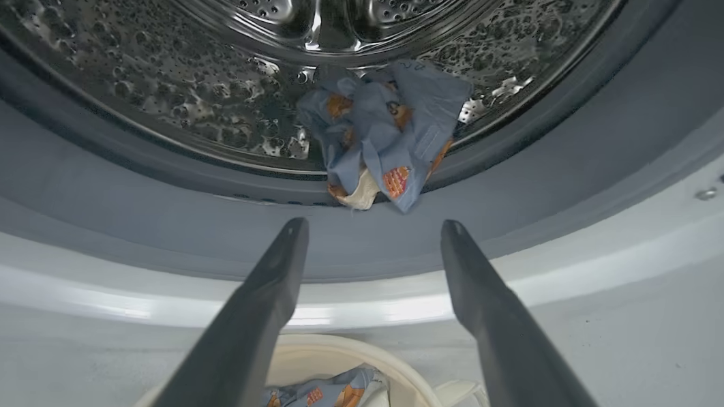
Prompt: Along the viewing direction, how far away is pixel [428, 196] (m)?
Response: roughly 0.234 m

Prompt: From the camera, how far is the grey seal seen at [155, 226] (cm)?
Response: roughly 21.0 cm

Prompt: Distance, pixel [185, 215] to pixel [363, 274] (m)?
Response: roughly 0.121 m

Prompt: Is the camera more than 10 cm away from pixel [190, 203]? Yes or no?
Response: yes

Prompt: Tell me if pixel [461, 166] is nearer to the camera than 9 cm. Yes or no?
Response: no

